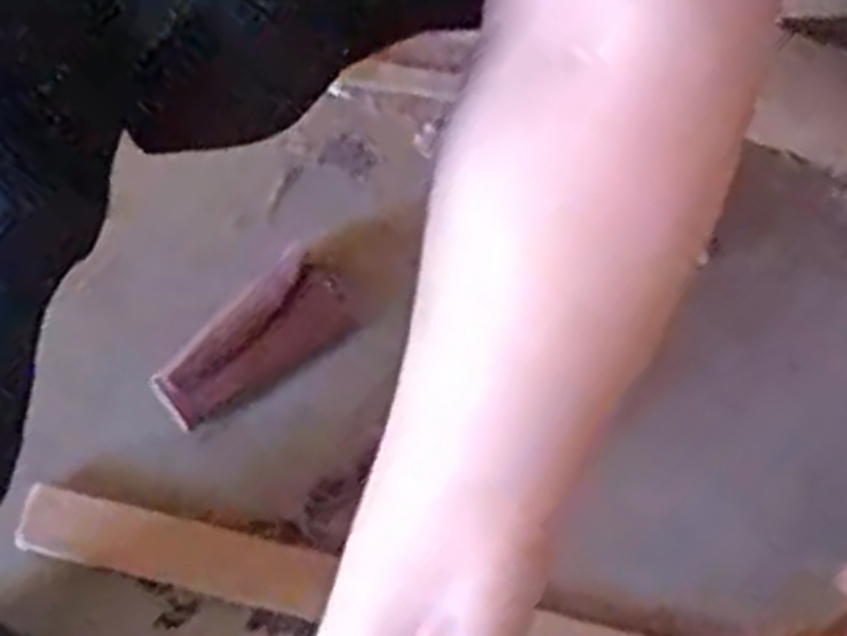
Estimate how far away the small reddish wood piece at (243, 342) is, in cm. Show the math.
Edge pixels: (169, 415), (340, 279)
Physical span ≈ 11.1 cm
Apparent span = √((340 − 169)² + (415 − 279)²) = 218 px
Focal length ≈ 1210 px
Distance = focal length × physical span ÷ apparent span = 1210 × 11.1 ÷ 218 = 61.6 cm
